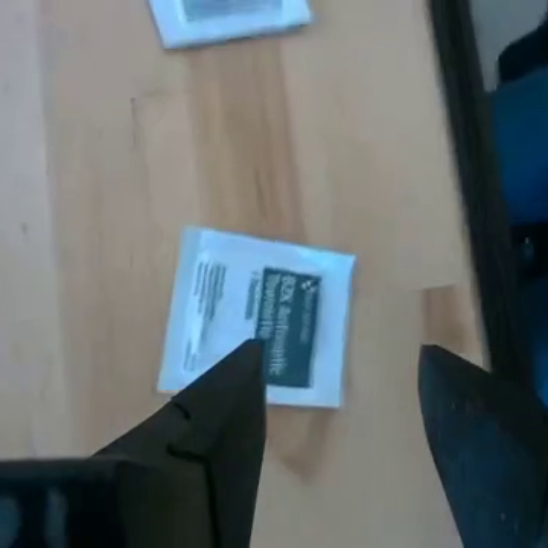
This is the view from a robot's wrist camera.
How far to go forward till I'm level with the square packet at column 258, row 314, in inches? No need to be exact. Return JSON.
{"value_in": 2}
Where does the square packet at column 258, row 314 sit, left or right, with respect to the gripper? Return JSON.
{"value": "left"}
